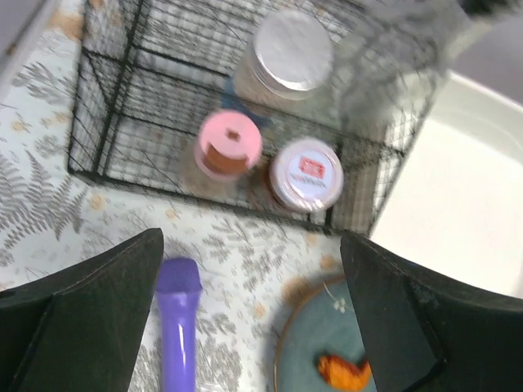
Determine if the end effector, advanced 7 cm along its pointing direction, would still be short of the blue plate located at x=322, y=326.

no

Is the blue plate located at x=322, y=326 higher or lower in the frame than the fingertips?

The blue plate located at x=322, y=326 is lower in the frame.

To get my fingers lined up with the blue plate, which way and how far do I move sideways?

Roughly 8.3 cm to the right for the blue plate.

